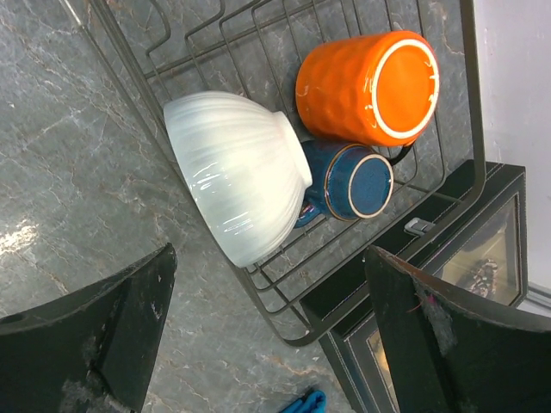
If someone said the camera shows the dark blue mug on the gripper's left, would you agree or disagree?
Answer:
Disagree
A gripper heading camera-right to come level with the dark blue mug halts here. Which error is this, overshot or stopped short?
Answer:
Stopped short
